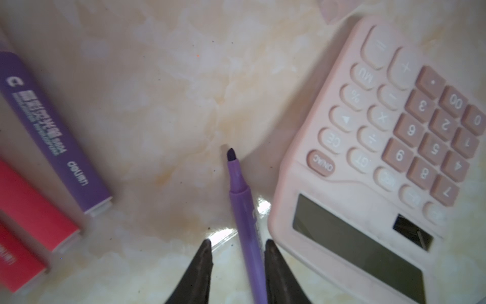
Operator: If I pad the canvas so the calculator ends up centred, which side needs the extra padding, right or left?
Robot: right
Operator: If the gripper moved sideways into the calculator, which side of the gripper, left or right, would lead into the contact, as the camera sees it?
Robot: right
